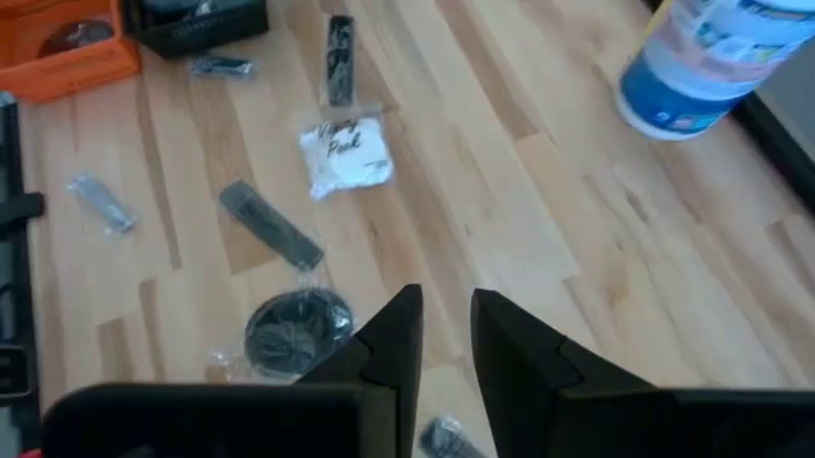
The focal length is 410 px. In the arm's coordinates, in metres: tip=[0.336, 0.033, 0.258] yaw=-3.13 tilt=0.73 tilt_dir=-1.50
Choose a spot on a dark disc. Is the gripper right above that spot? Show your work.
Dark disc: at (296, 326)
Going straight down, the gripper lands at: (435, 363)
Gap right in the image ≈ -0.125 m
Gap up in the image ≈ 0.031 m
Image right, in the arm's axes = (cos(yaw), sin(yaw)) = (cos(-3.13), sin(-3.13)) = (-1.000, -0.012)
Image up, in the arm's axes = (-sin(yaw), cos(yaw)) = (0.012, -1.000)
Move = gap right × image right + gap up × image up = -0.125 × (-1.000, -0.012) + 0.031 × (0.012, -1.000) = (0.125, -0.029) m
Target = tip + move = (0.336, 0.033) + (0.125, -0.029) = (0.461, 0.004) m
Length of the move = √(0.125² + (-0.029)²) = 0.128 m
Lined up (within 0.02 m)? 0.128 ≥ 0.02, so no
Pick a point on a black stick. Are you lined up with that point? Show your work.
Black stick: at (269, 222)
Going straight down, the gripper lands at: (435, 363)
Gap right in the image ≈ -0.162 m
Gap up in the image ≈ 0.134 m
Image right, in the arm's axes = (cos(yaw), sin(yaw)) = (cos(-3.13), sin(-3.13)) = (-1.000, -0.012)
Image up, in the arm's axes = (-sin(yaw), cos(yaw)) = (0.012, -1.000)
Move = gap right × image right + gap up × image up = -0.162 × (-1.000, -0.012) + 0.134 × (0.012, -1.000) = (0.164, -0.132) m
Target = tip + move = (0.336, 0.033) + (0.164, -0.132) = (0.500, -0.099) m
Length of the move = √(0.164² + (-0.132)²) = 0.211 m
Lined up (within 0.02 m)? 0.211 ≥ 0.02, so no
